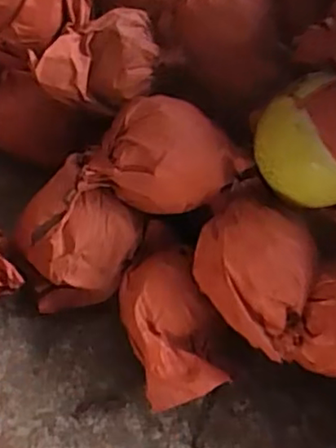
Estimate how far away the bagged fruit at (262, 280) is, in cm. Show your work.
Opposite edges: (290, 216), (252, 346)
Actual size ≈ 10.0 cm
Size in pixels = √((290 − 252)² + (346 − 216)²) = 135 px
Focal length ≈ 640 px
Depth = focal length × actual size ÷ size in pixels = 640 × 10.0 ÷ 135 = 47.4 cm
